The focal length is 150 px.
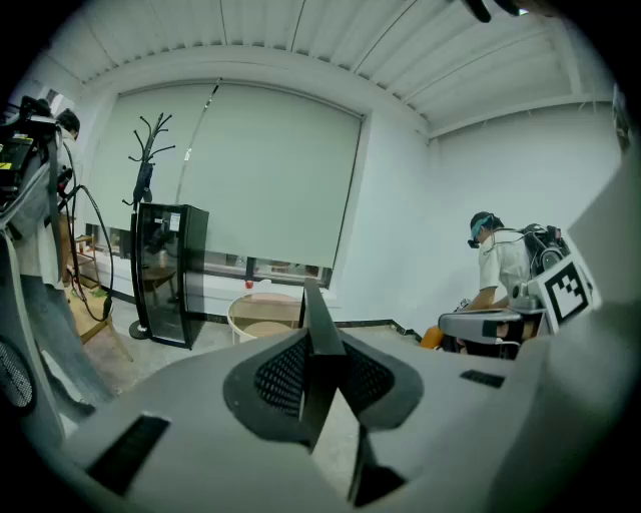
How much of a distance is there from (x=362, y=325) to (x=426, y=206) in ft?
5.73

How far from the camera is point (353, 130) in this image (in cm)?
146.0

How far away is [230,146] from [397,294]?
2515 mm

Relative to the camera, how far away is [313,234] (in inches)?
61.55

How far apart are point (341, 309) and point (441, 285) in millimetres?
1179

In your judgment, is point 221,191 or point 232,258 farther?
point 232,258

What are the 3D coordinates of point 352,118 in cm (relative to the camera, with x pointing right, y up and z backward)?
(37.3, 164.9, -142.4)

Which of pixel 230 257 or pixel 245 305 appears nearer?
pixel 245 305

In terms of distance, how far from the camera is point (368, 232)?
1517mm

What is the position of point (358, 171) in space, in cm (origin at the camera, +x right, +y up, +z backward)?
(39.9, 90.7, -147.8)

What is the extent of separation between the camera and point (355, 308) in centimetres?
165.5

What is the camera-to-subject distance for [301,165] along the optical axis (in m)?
1.39

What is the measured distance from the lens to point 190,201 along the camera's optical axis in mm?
1139

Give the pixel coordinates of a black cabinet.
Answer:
(164, 271)

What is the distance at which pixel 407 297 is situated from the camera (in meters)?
1.87

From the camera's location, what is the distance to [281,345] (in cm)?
7.9

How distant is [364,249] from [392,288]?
2.219 feet

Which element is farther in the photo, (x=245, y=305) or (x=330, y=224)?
(x=330, y=224)
